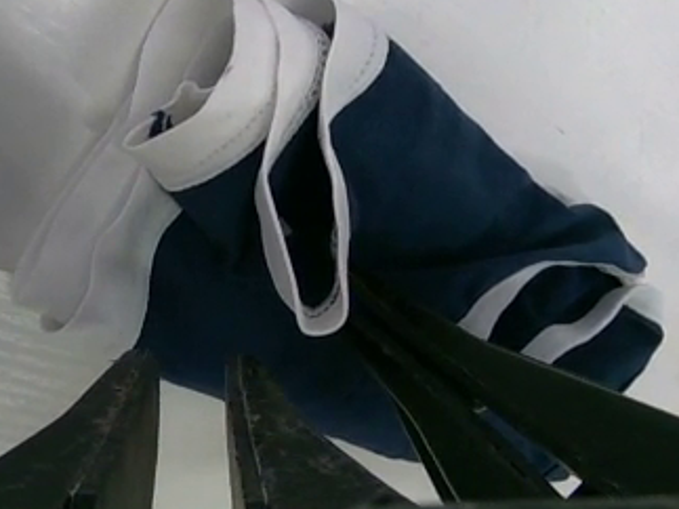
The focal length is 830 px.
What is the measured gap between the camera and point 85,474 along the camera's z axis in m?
0.085

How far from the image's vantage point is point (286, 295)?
0.515ft

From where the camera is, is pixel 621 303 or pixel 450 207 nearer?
pixel 450 207

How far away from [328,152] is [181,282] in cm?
4.1

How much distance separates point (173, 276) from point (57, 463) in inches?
3.21

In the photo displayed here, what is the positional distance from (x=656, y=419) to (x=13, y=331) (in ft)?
0.397

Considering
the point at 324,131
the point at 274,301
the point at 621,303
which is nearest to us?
the point at 324,131

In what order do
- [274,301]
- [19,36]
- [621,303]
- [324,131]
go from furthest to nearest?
[621,303], [274,301], [324,131], [19,36]

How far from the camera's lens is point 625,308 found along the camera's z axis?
0.759 feet

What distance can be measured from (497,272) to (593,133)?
69 millimetres

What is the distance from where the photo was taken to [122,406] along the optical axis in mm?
108

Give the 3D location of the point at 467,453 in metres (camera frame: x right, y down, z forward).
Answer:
(0.023, 0.037, 0.157)

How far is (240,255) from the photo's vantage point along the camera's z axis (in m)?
0.165

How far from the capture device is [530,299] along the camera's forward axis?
0.218 metres

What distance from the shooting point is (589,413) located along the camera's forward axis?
150 millimetres

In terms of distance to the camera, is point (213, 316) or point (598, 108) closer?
point (213, 316)

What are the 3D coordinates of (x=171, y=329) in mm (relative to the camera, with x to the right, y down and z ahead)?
(-36, 16, 172)

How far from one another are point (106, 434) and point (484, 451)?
8.1 centimetres

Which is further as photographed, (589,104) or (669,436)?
(589,104)

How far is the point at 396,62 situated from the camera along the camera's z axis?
6.78 inches

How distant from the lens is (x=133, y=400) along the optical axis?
11.1cm

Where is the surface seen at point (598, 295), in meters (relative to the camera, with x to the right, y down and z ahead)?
(0.067, 0.011, 0.226)

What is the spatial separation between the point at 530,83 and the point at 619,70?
3.6 centimetres
